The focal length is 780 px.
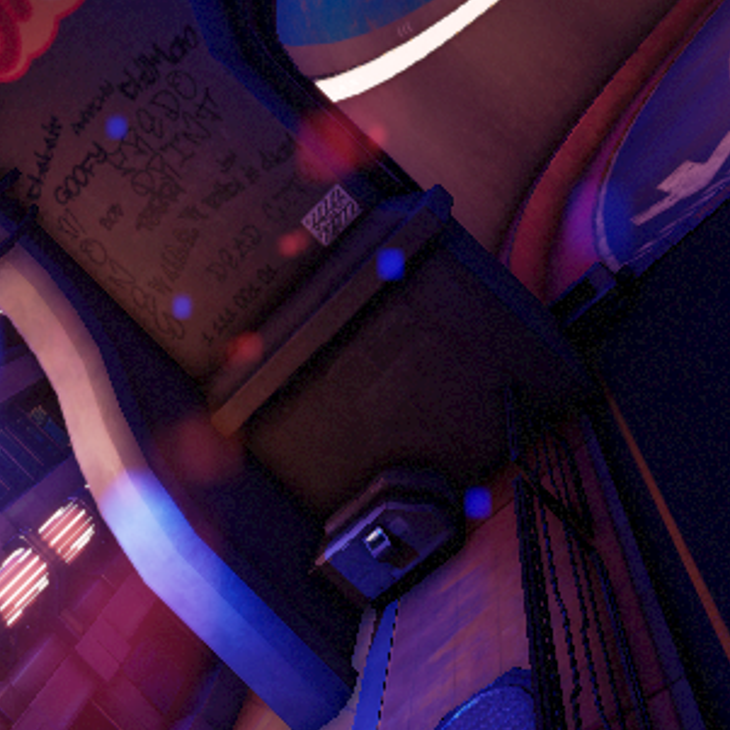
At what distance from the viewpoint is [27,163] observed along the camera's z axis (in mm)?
13349

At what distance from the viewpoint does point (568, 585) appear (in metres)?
9.07

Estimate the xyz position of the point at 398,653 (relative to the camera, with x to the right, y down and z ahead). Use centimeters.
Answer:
(37, 381, 1101)

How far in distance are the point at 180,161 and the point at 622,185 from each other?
51.4 feet

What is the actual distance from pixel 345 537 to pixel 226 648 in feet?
7.87

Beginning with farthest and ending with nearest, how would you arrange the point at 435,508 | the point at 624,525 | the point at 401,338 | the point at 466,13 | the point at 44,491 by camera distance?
the point at 466,13
the point at 44,491
the point at 401,338
the point at 435,508
the point at 624,525

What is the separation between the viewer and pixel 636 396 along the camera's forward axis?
39.2ft

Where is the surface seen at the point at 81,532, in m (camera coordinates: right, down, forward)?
(-4.94, 2.84, 13.20)

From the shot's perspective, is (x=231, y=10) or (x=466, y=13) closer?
(x=231, y=10)

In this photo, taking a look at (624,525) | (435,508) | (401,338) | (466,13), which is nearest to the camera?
(624,525)

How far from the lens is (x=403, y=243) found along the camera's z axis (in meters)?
12.2

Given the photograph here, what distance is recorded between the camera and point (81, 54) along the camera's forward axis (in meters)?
12.6

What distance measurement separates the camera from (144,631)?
46.9 feet

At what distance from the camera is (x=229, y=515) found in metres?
12.1

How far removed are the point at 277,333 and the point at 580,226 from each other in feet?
43.3

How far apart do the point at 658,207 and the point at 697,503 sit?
1192 centimetres

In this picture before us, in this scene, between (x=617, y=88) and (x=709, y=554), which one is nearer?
(x=709, y=554)

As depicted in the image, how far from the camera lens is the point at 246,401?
13375 mm

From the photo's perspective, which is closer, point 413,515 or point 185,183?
point 413,515

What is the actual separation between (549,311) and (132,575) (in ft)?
31.3

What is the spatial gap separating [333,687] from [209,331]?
6.17 meters

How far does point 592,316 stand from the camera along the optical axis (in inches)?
608

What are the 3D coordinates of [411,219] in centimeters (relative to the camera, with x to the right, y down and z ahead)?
(66, -231, 1209)
